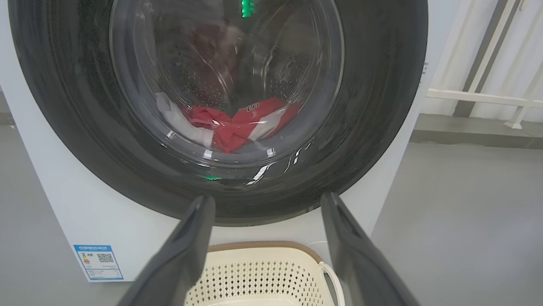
Which one is more distant from the lens: the clothes at pixel (239,124) or the door at pixel (382,73)?
=> The more distant is the clothes.
What distance separates the blue label at pixel (98,262) from the camera?
=> 20 inches, roughly.
please estimate depth for the basket at pixel (255,247)
=> Close to 20 inches.
Guess how far the white railing at pixel (503,98) is from the lens.
=> 51 inches, roughly.
More than 20 inches between the camera and the surface at (42,215)? Write 1 for yes and 0 for no.
=> 1
How far back from the lens is the surface at (278,270)?
=> The camera is 21 inches from the surface at (278,270).
Is the surface at (74,199) nearer than 8 inches to the camera or not? Write 1 for yes and 0 for no.
=> 0
